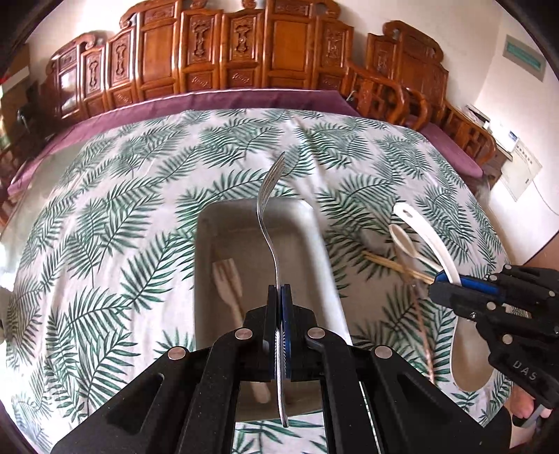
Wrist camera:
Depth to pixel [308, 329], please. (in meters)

0.082m

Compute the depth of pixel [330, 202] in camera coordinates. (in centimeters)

31.2cm

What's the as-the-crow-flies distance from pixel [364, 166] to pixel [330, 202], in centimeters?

14.6cm

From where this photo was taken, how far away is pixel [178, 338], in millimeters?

186mm

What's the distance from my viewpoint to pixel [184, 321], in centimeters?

19.7cm

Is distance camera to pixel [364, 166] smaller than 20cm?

No

